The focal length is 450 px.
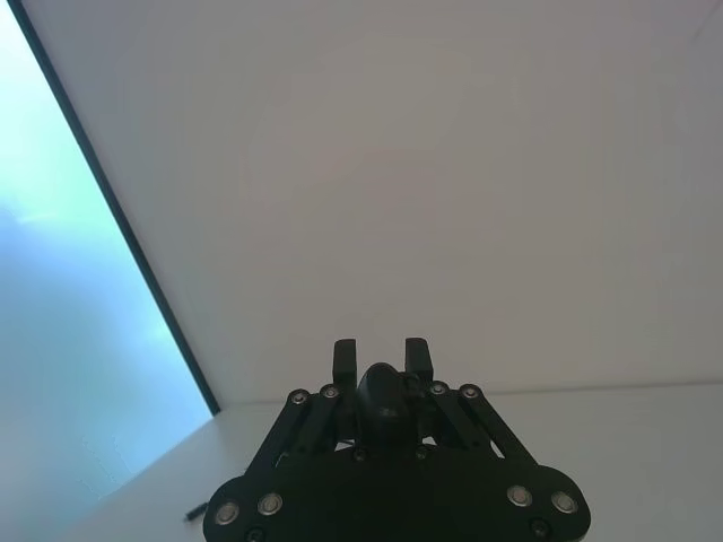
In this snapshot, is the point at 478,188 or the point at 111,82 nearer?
the point at 478,188

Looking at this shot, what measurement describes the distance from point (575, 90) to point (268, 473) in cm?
50.4

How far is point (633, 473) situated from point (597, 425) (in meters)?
0.085

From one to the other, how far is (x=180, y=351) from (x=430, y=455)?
873 millimetres

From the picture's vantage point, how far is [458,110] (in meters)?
0.531

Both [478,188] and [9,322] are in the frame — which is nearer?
[478,188]

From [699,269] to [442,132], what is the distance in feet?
1.073

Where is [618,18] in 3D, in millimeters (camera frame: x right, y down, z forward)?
(252, -250, 434)

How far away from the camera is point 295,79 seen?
60.8 cm

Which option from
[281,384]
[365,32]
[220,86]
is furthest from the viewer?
[281,384]

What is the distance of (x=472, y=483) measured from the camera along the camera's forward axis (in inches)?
4.11

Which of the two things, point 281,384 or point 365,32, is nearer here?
point 365,32

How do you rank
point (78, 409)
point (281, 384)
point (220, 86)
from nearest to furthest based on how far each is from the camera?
point (220, 86)
point (281, 384)
point (78, 409)

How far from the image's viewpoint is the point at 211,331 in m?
0.887

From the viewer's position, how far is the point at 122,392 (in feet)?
3.118

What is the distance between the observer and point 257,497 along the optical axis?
100mm

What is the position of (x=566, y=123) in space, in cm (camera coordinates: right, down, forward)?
(22.4, -16.3, 48.7)

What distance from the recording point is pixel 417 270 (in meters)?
0.633

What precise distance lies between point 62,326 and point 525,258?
93.7cm

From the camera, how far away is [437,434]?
0.463 feet

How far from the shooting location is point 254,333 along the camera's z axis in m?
0.831

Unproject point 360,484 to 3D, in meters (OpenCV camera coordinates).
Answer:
(-0.001, 0.051, 0.104)

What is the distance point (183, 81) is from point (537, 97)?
0.525m
